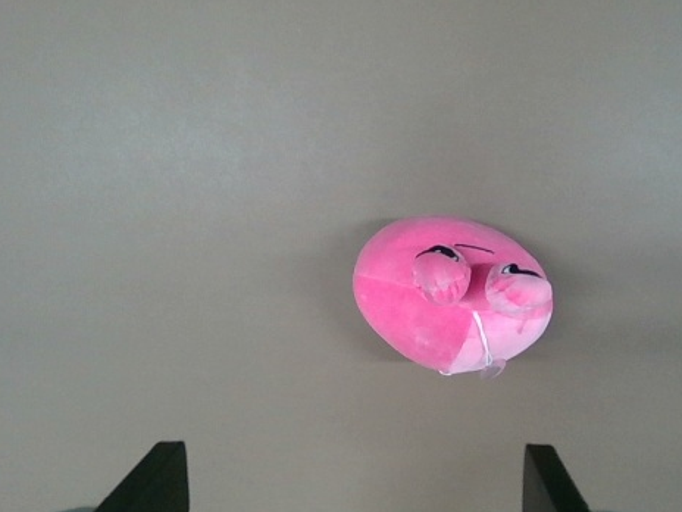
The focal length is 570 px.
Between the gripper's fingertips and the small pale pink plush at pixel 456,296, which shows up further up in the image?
the small pale pink plush at pixel 456,296
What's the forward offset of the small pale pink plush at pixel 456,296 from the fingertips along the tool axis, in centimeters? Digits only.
27.0
